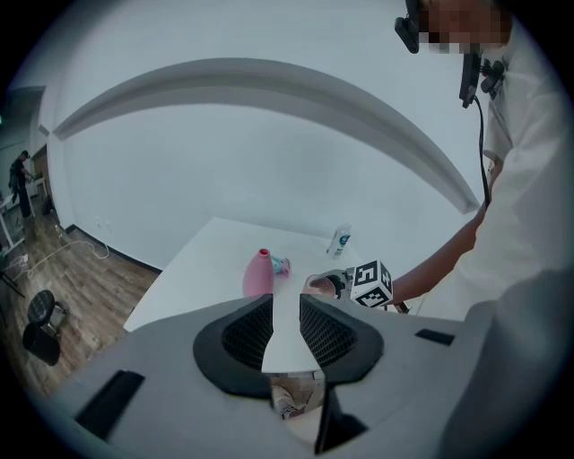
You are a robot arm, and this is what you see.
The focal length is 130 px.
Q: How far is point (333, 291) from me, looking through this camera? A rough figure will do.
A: 314 mm
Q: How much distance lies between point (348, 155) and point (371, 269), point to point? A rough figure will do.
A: 606 mm
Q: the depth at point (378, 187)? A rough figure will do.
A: 679 mm
